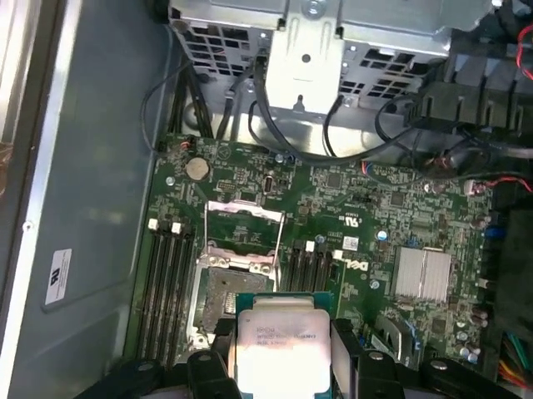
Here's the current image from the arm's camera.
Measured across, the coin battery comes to 2 cm.
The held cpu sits 15 cm from the camera.
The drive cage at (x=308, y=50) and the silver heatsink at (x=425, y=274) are 21 cm apart.
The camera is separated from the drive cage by 22 cm.
